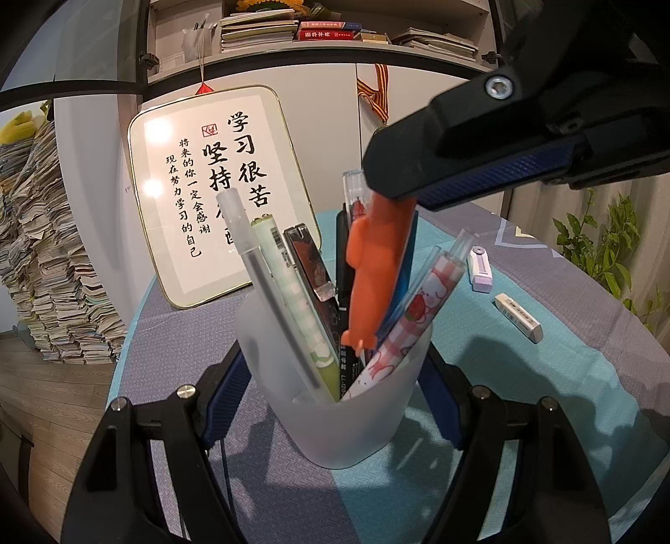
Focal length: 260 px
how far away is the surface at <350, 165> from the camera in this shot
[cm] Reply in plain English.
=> From the viewpoint of this photo, the surface at <350, 165> is 57.9 centimeters away.
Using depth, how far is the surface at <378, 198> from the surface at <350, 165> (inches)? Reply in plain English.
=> The surface at <350, 165> lies at a distance from the surface at <378, 198> of about 22.2 inches.
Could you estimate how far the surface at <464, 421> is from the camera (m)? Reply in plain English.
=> In camera coordinates, the surface at <464, 421> has a depth of 0.062 meters.
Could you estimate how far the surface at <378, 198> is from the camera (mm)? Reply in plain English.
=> The range from the camera to the surface at <378, 198> is 68 millimeters.
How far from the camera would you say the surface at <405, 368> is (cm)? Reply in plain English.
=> The distance from the camera to the surface at <405, 368> is 8.1 centimeters.
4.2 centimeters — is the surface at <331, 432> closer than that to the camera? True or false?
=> False
